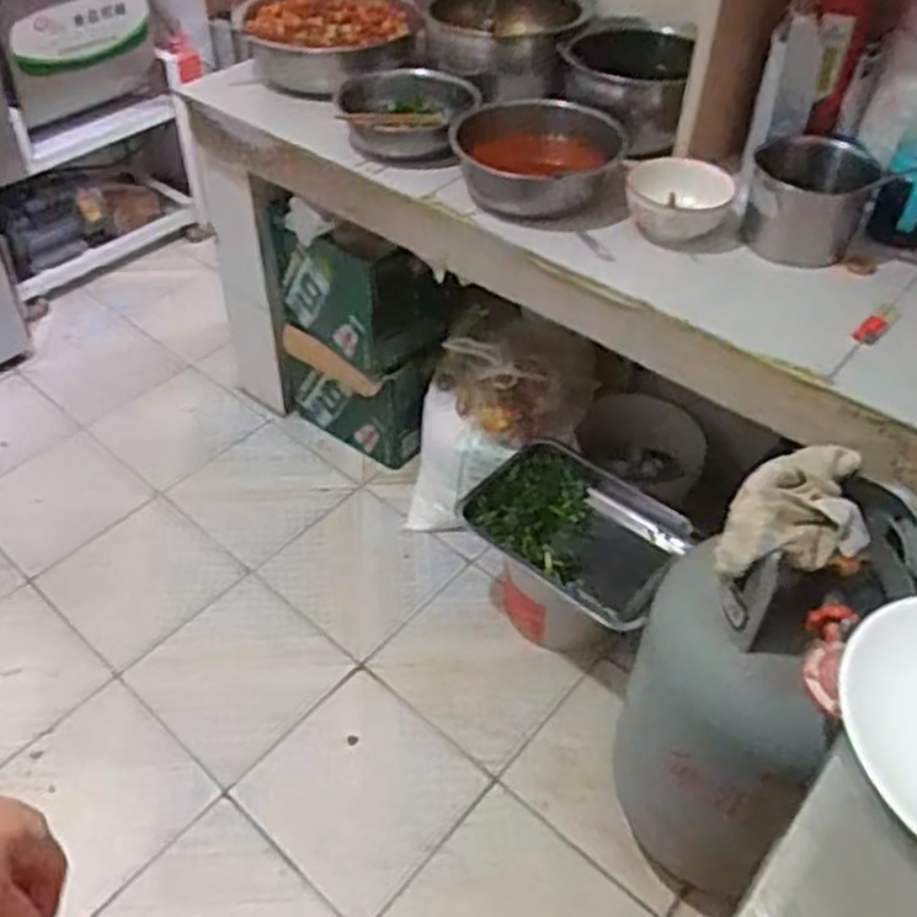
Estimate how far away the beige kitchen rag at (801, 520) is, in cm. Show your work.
Edges: (718, 538), (870, 538)
Real size ≈ 15.5 cm
Size in the image = 870 − 718 = 152 px
Focal length ≈ 880 px
Distance from the camera = focal length × real size ÷ size in the image = 880 × 15.5 ÷ 152 = 89.7 cm
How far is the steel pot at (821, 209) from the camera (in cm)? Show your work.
Edges: (748, 186), (881, 186)
Real size ≈ 16.7 cm
Size in the image = 881 − 748 = 133 px
Distance from the camera = focal length × real size ÷ size in the image = 880 × 16.7 ÷ 133 = 110.5 cm
